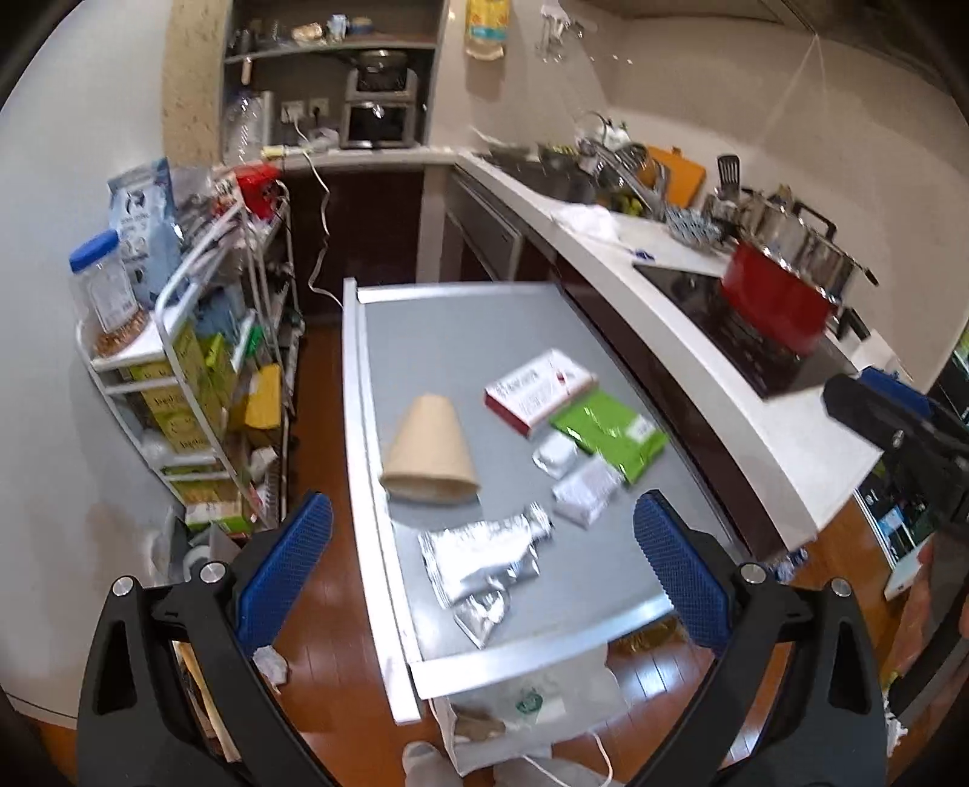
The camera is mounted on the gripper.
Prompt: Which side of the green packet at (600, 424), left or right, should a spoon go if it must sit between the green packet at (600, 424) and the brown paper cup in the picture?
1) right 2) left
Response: 2)

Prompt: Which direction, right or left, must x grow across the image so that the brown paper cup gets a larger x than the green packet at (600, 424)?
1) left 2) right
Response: 1)

